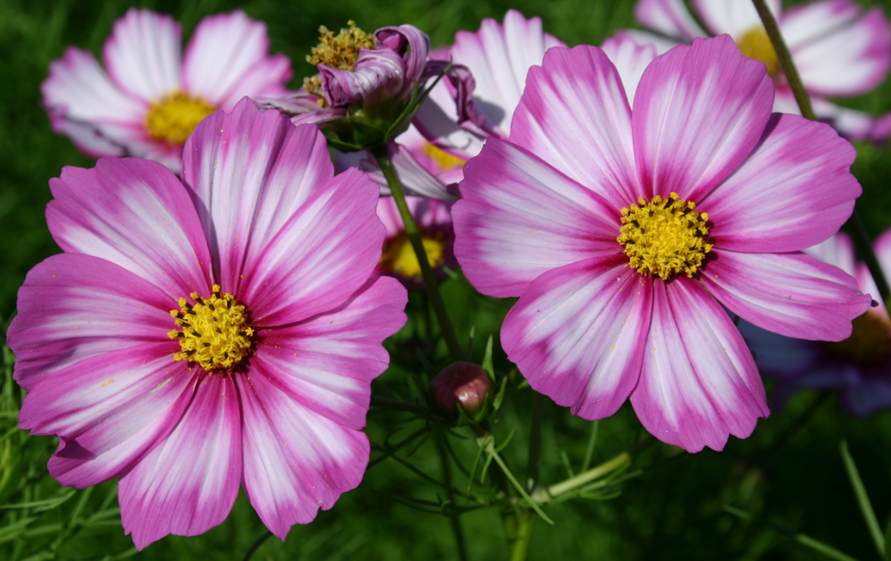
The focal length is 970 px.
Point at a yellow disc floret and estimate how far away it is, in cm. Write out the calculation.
Position in the image: (665, 237)
Edge pixels: (622, 225), (711, 249)
Span in the image = sqrt((711 - 622)**2 + (249 - 225)**2) = 92 px
Real span ~ 1.7 cm
Distance = focal length * real span / span in the image = 970 * 1.7 / 92 = 17.9 cm
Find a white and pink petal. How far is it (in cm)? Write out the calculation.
Position in the image: (696, 371)
Edge pixels: (677, 279), (713, 448)
Span in the image = sqrt((713 - 677)**2 + (448 - 279)**2) = 173 px
Real span ~ 2.9 cm
Distance = focal length * real span / span in the image = 970 * 2.9 / 173 = 16.3 cm
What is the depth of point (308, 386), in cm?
16.3
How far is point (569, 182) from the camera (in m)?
0.17
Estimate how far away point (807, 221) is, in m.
0.17
